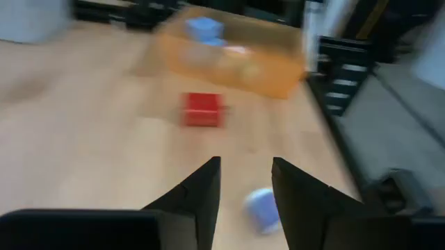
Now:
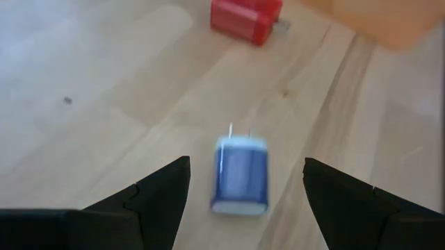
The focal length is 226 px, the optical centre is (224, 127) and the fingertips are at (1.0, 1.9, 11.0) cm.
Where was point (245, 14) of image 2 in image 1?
[208, 113]
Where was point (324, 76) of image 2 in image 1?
[264, 132]
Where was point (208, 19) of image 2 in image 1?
[179, 119]
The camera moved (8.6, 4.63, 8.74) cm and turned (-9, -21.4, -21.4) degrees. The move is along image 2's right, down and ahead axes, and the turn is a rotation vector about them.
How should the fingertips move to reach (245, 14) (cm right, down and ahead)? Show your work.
In image 1: (208, 113)
Lens distortion: small
Without the rotation = (208, 113) rotated by (9, 21.4, 21.4) degrees = (307, 87)
Parallax in y = 87 - 14 = 73 px
Pixels from centre = 87 - 127 = -40 px
Depth = (focal length × move down - pixels from centre × move ahead) / parallax = (226 × 4.63 - (-40) × 8.74) / 73 = (1046.38 - (-349.6)) / 73 = 1395.98 / 73 = 19.1 cm
Right of the camera = (x - centre x) × depth / focal length = (245 - 224) × 19.1 / 226 = 1.8 cm
Down from the camera = (y - centre y) × depth / focal length = (14 - 127) × 19.1 / 226 = -9.6 cm
Offset = (right, down, depth) - fingertips = (1.8, -9.6, 19.1) - (1.0, 1.9, 11.0) = (0.8, -11.5, 8.1) cm
Is that point where the fingertips would close? no
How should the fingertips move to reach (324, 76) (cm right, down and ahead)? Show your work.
In image 1: (264, 132)
Lens distortion: small
Without the rotation = (264, 132) rotated by (9, 21.4, 21.4) degrees = (362, 129)
Parallax in y = 129 - 76 = 53 px
Pixels from centre = 129 - 127 = 2 px
Depth = (focal length × move down - pixels from centre × move ahead) / parallax = (226 × 4.63 - 2 × 8.74) / 53 = (1046.38 - 17.48) / 53 = 1028.9 / 53 = 19.4 cm
Right of the camera = (x - centre x) × depth / focal length = (324 - 224) × 19.4 / 226 = 8.6 cm
Down from the camera = (y - centre y) × depth / focal length = (76 - 127) × 19.4 / 226 = -4.4 cm
Offset = (right, down, depth) - fingertips = (8.6, -4.4, 19.4) - (1.0, 1.9, 11.0) = (7.6, -6.3, 8.4) cm
Is that point where the fingertips would close? no
